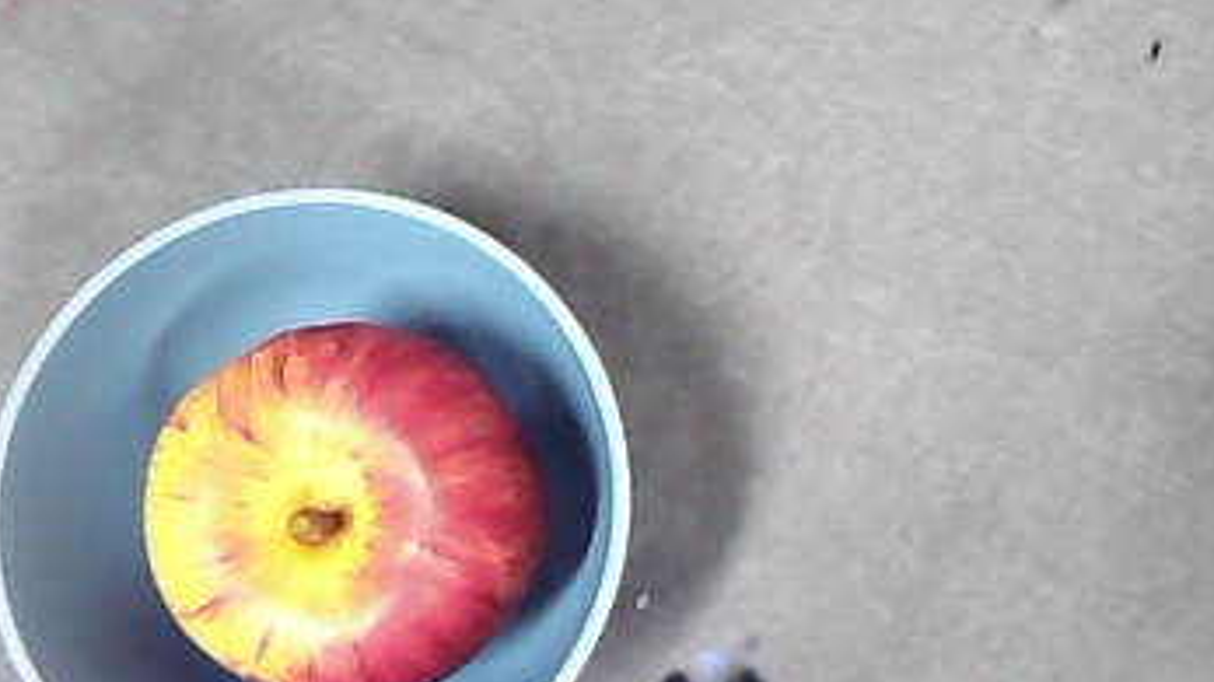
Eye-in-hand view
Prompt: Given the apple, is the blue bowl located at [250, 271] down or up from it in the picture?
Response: up

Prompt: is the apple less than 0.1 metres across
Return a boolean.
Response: True

